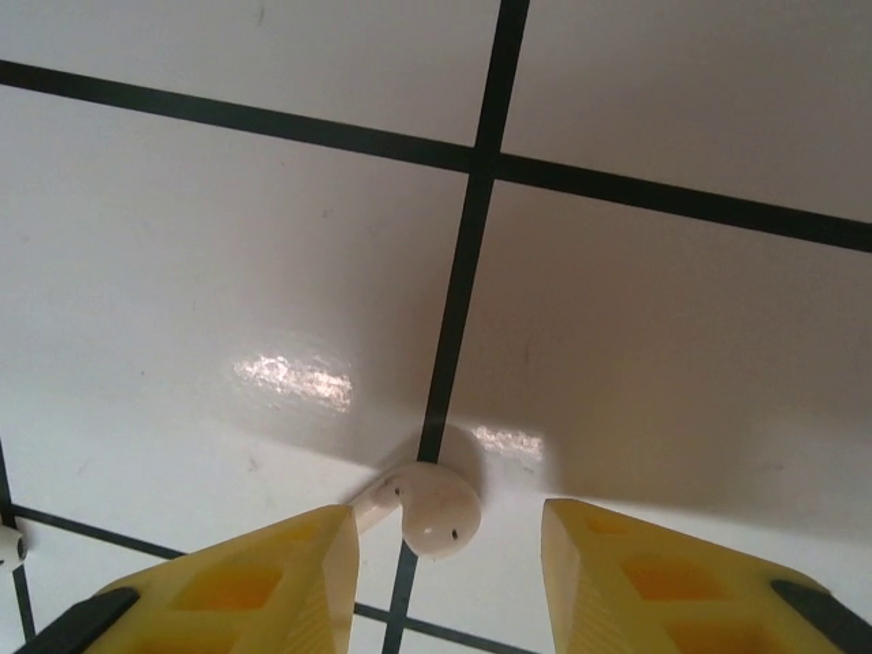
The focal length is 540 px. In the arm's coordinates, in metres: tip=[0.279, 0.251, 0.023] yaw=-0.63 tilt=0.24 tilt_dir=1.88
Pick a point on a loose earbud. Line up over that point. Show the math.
Loose earbud: pixel (436, 511)
Spot straight below the gripper: (454, 507)
Error right in the picture ~ -0.003 m
Error up in the picture ~ -0.001 m
Picture right, in the arm's axes = (cos(yaw), sin(yaw)) = (cos(-0.63), sin(-0.63)) = (0.808, -0.589)
Picture up, in the arm's axes = (-sin(yaw), cos(yaw)) = (0.589, 0.808)
Move = error right * picture right + error up * picture up = -0.003 * (0.808, -0.589) + (-0.001) * (0.589, 0.808) = (-0.003, 0.001) m
New position = tip + move = (0.279, 0.251) + (-0.003, 0.001) = (0.276, 0.252) m
Distance to move = sqrt((-0.003)**2 + 0.001**2) = 0.003 m
Lined up before the move (within 0.02 m)? 0.003 < 0.02, so yes
